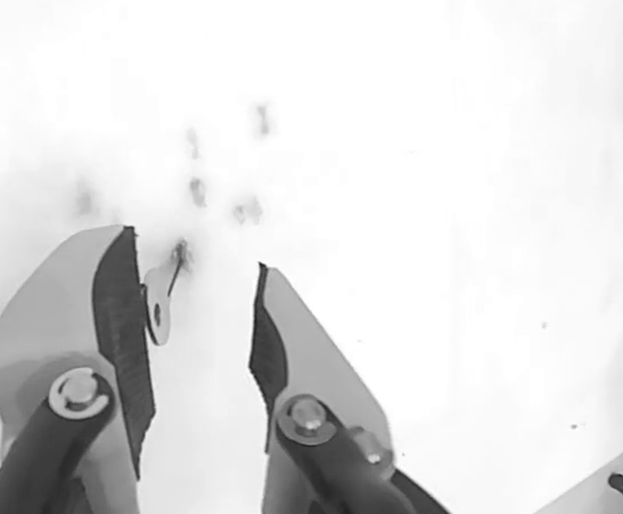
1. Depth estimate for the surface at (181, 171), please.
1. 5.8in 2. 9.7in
1
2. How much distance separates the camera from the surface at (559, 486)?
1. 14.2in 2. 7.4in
1
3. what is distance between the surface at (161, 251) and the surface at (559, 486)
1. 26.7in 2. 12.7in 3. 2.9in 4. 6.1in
2
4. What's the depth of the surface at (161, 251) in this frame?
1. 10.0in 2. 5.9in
2
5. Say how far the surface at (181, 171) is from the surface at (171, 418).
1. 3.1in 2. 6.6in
1
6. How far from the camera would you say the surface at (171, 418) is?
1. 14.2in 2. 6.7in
2
